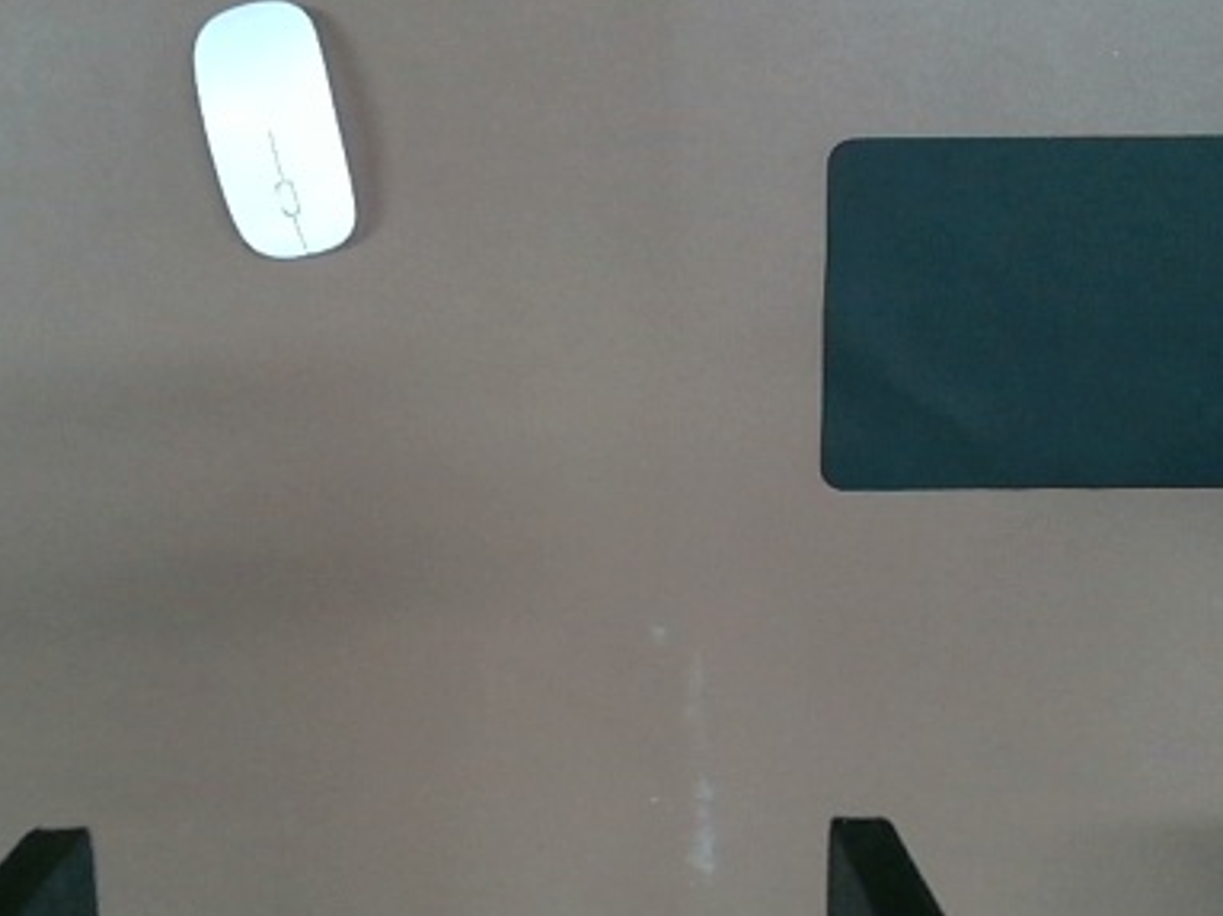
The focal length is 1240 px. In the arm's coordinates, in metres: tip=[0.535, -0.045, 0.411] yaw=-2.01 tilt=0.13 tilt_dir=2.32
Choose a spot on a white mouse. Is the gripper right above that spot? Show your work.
White mouse: at (263, 84)
Going straight down, the gripper lands at: (568, 323)
Offset right in the image ≈ -0.135 m
Offset up in the image ≈ 0.110 m
Image right, in the arm's axes = (cos(yaw), sin(yaw)) = (cos(-2.01), sin(-2.01)) = (-0.425, -0.905)
Image up, in the arm's axes = (-sin(yaw), cos(yaw)) = (0.905, -0.425)
Move = offset right * image right + offset up * image up = -0.135 * (-0.425, -0.905) + 0.110 * (0.905, -0.425) = (0.157, 0.075) m
Goal = tip + move = (0.535, -0.045) + (0.157, 0.075) = (0.692, 0.030) m
Distance to move = sqrt(0.157^2 + 0.075^2) = 0.174 m
Lined up (within 0.02 m)? 0.174 >= 0.02, so no
